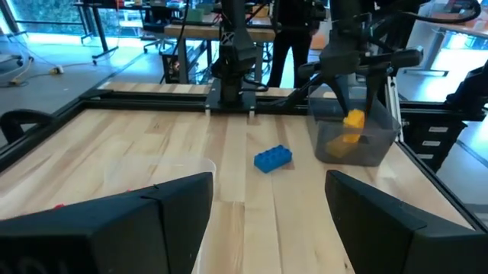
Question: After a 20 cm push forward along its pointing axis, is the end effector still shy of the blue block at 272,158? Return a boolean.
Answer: True

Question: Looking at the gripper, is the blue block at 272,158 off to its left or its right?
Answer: right

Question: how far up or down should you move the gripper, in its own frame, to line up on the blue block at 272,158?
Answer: 12.6 cm down

